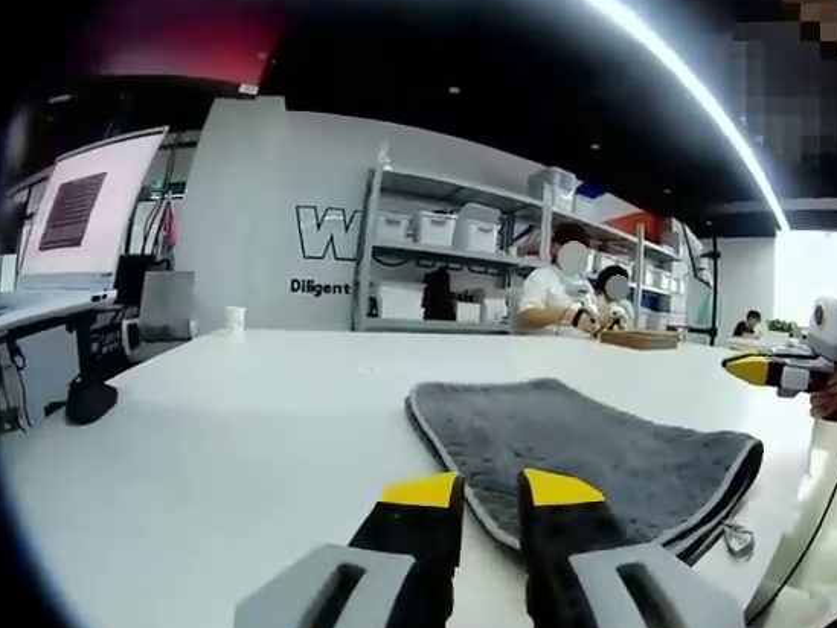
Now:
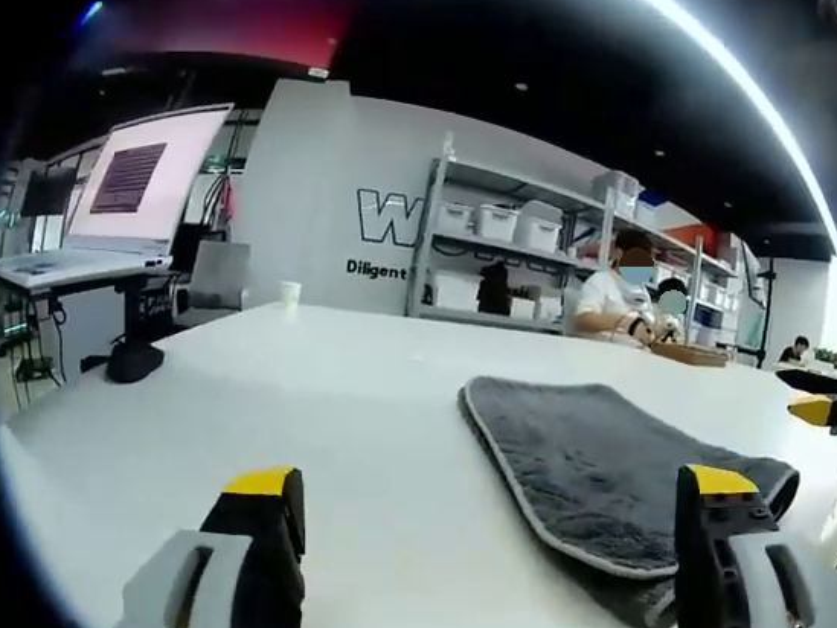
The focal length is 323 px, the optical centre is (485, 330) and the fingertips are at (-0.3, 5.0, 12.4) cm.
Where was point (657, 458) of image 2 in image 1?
[609, 445]
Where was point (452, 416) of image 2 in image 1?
[399, 425]
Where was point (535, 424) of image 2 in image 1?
[482, 424]
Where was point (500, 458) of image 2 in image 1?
[448, 461]
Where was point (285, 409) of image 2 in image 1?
[238, 433]
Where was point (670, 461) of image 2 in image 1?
[622, 446]
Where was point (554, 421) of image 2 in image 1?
[501, 419]
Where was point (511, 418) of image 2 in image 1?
[457, 421]
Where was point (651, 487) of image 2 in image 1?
[605, 474]
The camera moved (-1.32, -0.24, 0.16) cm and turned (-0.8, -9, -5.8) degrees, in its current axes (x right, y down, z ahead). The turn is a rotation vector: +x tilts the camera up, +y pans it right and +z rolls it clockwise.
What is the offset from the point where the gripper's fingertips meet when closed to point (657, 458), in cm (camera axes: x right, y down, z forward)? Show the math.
In image 1: (609, 445)
Lens distortion: too large to triangulate
Estimated depth ≈ 25.5 cm
Right of the camera ≈ 16.1 cm
Down from the camera ≈ 11.9 cm
From the fingertips = (right, down, depth) − fingertips = (16.1, 11.9, 25.5) − (-0.3, 5.0, 12.4) = (16.4, 6.9, 13.1) cm
Between the fingers? no
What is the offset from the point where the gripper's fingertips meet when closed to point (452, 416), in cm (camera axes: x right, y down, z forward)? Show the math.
In image 1: (399, 425)
Lens distortion: small
Without the rotation = (399, 425) rotated by (0.8, 9, 5.8) degrees = (443, 411)
Parallax in x = 443 − 452 = -9 px, too small to triangulate
Estimated depth ≈ 33.9 cm
Right of the camera ≈ -3.6 cm
Down from the camera ≈ 9.3 cm
From the fingertips = (right, down, depth) − fingertips = (-3.6, 9.3, 33.9) − (-0.3, 5.0, 12.4) = (-3.3, 4.3, 21.5) cm
Between the fingers? no
